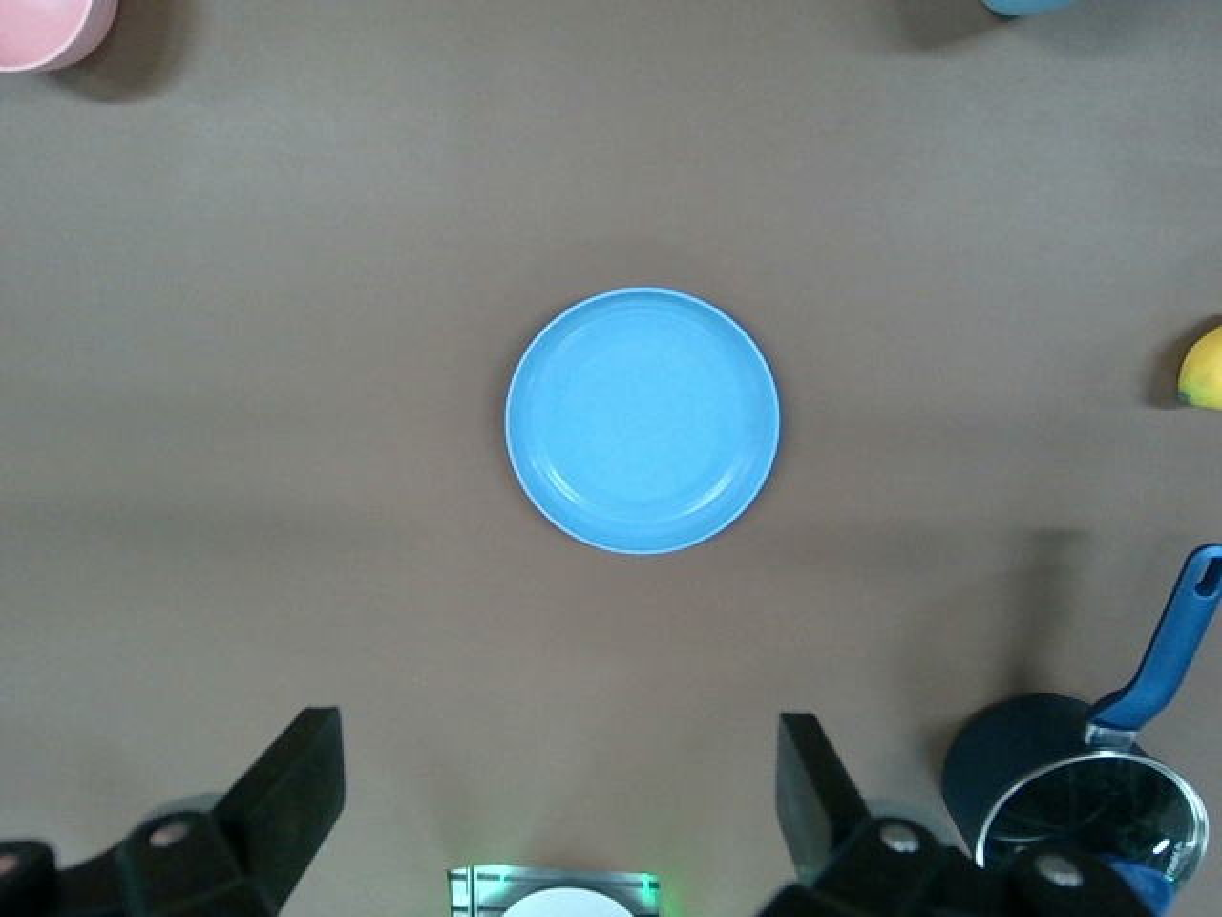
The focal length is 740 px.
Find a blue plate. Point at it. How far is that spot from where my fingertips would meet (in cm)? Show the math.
Where the fingertips would meet: pixel (567, 730), depth ≈ 16.4 cm
Blue plate: pixel (642, 411), depth ≈ 55.1 cm
Ahead = object depth - fingertip depth = 55.1 - 16.4 = 38.7 cm
Right of the fingertips ≈ 3.1 cm
Down from the fingertips ≈ -9.7 cm
Straight-line distance = sqrt(ahead^2 + right^2 + down^2) = sqrt(38.7^2 + 3.1^2 + (-9.7)^2) = 40.0 cm
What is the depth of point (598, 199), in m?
0.517
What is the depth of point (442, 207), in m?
0.520
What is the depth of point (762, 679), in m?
0.625
